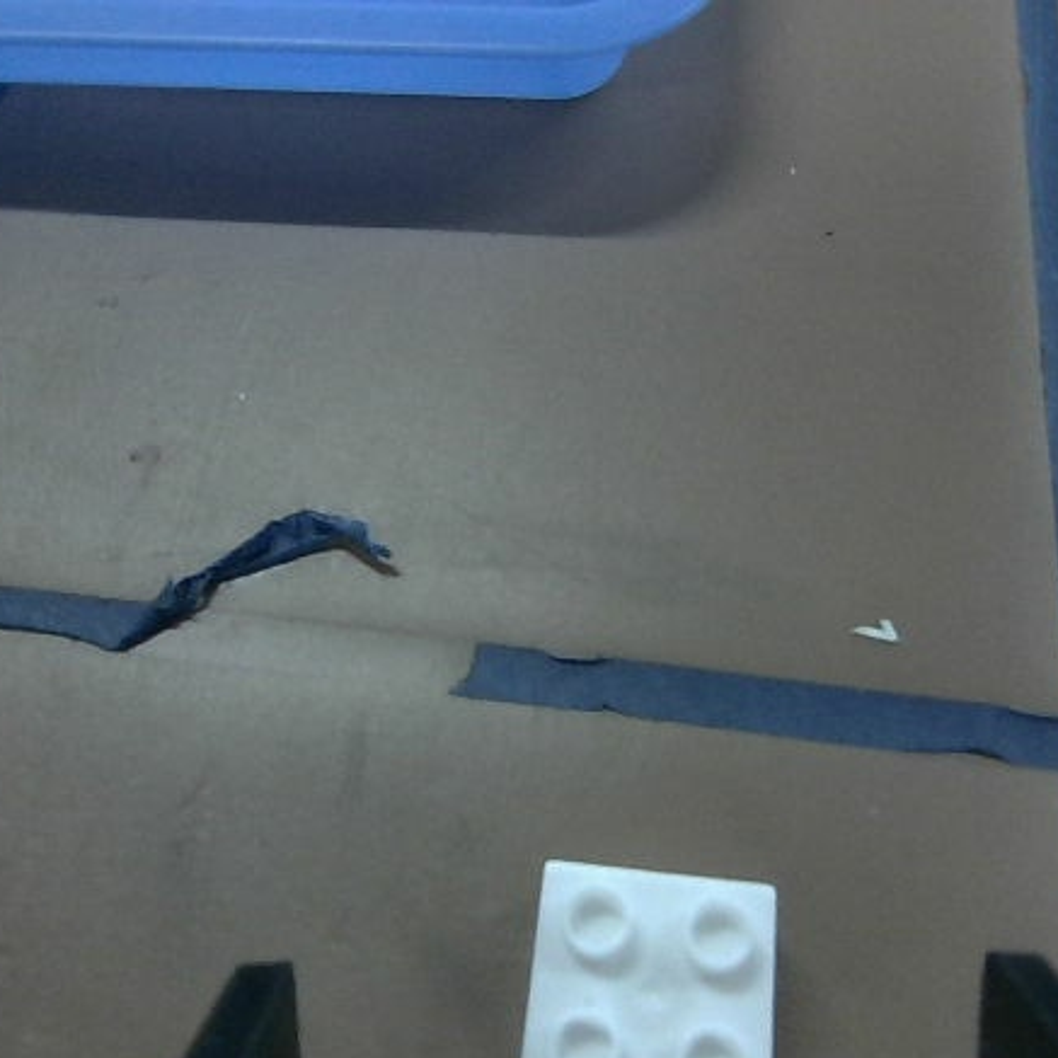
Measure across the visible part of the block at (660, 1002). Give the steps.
Real size ≈ 3.1 cm
Edges: (531, 988), (774, 1015)
Size in the image = √((774 - 531)² + (1015 - 988)²) = 244 px
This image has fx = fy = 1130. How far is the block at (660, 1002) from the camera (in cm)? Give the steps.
Depth = focal length × real size / size in the image = 1130 × 3.1 / 244 = 14.4 cm
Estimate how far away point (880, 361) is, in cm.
21.5
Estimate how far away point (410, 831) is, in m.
0.176
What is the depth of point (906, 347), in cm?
21.7
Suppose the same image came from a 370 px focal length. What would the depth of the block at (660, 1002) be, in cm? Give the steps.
Depth = focal length × real size / size in the image = 370 × 3.1 / 244 = 4.7 cm
